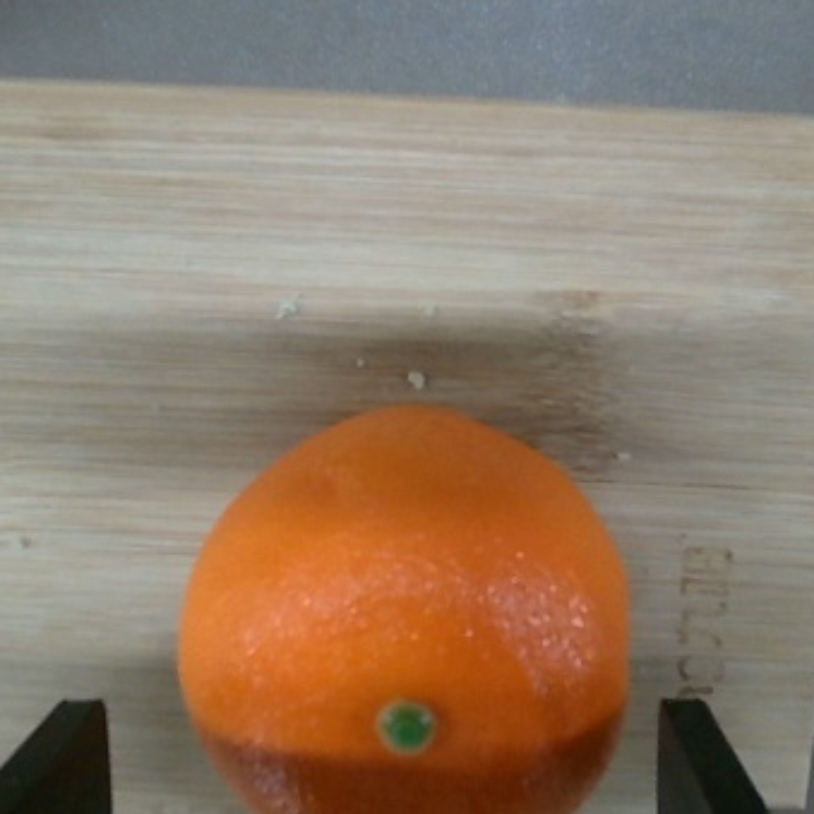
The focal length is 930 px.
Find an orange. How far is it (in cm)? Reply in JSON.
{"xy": [407, 603], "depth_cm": 12.5}
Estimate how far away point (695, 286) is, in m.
0.178
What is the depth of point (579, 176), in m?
0.175
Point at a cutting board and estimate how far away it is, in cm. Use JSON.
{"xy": [1, 327], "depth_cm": 18.0}
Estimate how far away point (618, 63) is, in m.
0.184
